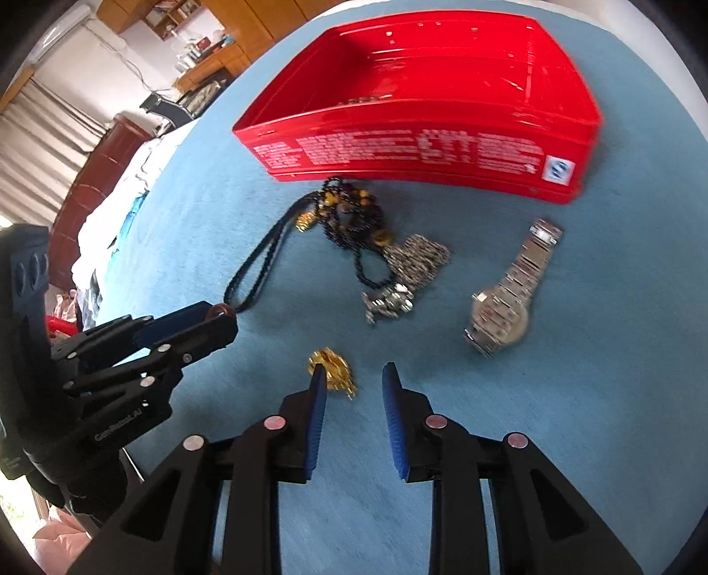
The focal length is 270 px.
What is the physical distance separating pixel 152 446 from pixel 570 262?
14.60 inches

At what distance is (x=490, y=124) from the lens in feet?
0.328

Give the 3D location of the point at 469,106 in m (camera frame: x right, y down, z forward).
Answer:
(0.055, -0.091, 0.095)

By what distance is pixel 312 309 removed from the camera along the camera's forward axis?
0.540ft

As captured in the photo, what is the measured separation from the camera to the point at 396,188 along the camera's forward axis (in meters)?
0.170

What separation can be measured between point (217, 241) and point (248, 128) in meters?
0.110

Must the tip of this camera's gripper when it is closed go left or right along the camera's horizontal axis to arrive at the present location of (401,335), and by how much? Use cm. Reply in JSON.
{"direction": "right", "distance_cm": 2.4}

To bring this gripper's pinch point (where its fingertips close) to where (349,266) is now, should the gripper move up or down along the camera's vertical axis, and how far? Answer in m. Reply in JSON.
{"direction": "up", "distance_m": 0.057}

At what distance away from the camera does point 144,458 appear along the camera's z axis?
18.8cm

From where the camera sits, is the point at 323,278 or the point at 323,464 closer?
the point at 323,464

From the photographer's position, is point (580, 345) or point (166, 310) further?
point (166, 310)

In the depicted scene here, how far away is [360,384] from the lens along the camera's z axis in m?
0.142

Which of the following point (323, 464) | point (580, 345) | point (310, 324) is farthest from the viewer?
point (310, 324)

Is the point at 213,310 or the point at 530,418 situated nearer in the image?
the point at 530,418

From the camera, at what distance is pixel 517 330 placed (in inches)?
4.57

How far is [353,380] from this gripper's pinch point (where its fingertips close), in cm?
1.6

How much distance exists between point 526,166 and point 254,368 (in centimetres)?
20.6

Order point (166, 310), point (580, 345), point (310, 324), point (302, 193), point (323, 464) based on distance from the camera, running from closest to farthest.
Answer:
1. point (580, 345)
2. point (323, 464)
3. point (310, 324)
4. point (302, 193)
5. point (166, 310)

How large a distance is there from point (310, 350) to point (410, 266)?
0.075m

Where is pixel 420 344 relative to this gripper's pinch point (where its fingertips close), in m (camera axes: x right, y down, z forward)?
(0.034, -0.014, 0.008)

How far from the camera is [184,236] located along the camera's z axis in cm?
25.3

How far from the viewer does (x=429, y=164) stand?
0.146 metres

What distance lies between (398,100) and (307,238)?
10.9 centimetres

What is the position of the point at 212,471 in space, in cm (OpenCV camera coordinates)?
(-3.8, 4.6, 5.6)

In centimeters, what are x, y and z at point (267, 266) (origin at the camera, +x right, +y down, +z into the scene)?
(-6.1, -2.5, 18.6)

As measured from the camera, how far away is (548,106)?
142mm

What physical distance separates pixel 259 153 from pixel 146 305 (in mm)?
217
